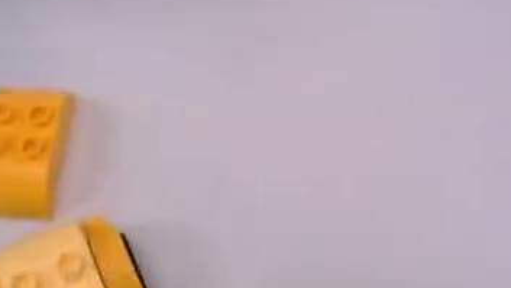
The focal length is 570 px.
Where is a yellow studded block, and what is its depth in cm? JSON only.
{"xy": [25, 132], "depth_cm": 24.4}
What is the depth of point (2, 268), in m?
0.199
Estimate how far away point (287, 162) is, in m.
0.270
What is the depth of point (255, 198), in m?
0.259
